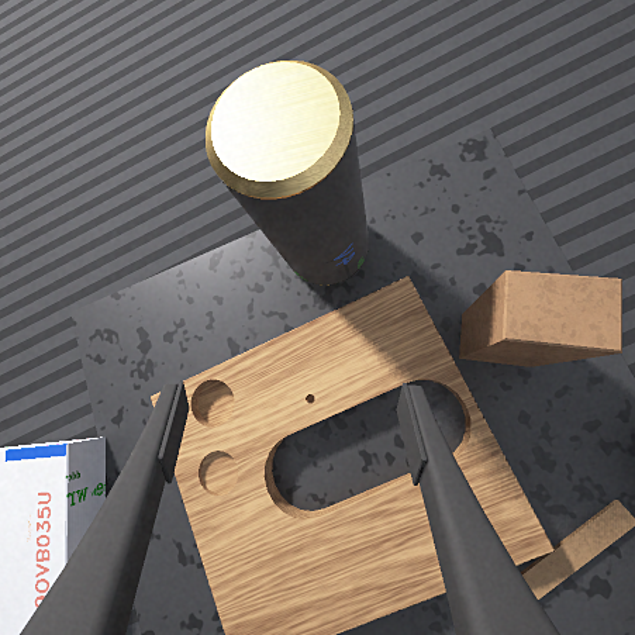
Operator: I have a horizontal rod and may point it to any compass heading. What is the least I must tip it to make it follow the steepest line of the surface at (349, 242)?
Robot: 90 degrees
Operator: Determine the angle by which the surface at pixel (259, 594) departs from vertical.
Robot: 90 degrees
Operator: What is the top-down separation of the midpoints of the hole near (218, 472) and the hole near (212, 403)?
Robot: 1.5 inches
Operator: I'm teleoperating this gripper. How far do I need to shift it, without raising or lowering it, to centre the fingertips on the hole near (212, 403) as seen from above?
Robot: 2.9 inches
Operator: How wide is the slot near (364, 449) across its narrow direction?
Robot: 1.7 inches
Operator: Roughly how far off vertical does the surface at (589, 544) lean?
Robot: 90 degrees
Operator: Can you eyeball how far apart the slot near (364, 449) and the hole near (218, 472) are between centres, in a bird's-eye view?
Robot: 3.3 inches
